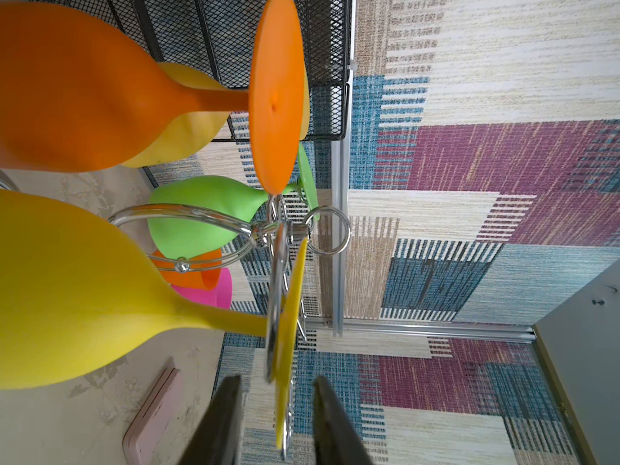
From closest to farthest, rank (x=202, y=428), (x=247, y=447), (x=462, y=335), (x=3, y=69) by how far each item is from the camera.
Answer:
1. (x=202, y=428)
2. (x=3, y=69)
3. (x=247, y=447)
4. (x=462, y=335)

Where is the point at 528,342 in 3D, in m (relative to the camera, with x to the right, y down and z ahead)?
(0.634, 0.300, 0.975)

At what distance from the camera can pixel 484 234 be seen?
673 mm

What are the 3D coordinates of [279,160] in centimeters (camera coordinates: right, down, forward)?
(-1.6, -3.4, 14.9)

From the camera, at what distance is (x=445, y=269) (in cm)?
77.4

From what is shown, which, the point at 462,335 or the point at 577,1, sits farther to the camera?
the point at 462,335

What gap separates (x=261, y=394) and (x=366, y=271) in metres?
0.484

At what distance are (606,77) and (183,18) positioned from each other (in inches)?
21.69

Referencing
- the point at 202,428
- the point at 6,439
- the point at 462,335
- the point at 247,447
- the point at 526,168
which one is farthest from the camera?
the point at 462,335

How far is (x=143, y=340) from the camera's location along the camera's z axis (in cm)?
10.4

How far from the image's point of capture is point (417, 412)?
2.876 feet

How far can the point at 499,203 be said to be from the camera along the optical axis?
60.5cm

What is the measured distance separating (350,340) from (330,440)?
3.211 feet

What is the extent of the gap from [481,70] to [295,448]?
90.6 centimetres

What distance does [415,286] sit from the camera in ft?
2.766

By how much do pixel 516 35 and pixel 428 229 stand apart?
358 mm

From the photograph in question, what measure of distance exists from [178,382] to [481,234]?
0.702 meters

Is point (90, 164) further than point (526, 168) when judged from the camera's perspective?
No

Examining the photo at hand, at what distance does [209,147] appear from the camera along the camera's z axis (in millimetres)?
534

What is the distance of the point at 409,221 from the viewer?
0.663 m

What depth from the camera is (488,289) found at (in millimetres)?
826

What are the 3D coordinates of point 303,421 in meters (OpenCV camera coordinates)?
(-0.024, 0.503, 0.880)

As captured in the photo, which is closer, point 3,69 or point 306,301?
point 3,69
